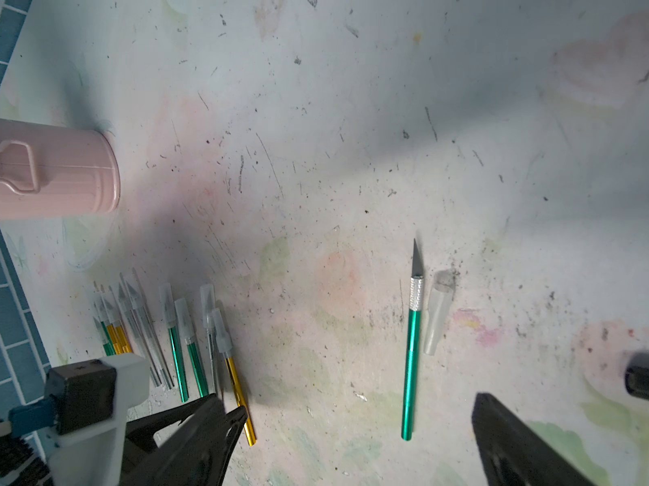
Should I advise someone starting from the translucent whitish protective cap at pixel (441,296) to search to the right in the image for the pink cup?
no
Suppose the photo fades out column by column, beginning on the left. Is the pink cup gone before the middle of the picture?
yes
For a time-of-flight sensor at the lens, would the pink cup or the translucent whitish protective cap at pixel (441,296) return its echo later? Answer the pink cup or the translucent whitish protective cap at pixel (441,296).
the pink cup
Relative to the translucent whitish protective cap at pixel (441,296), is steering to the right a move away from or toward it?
toward
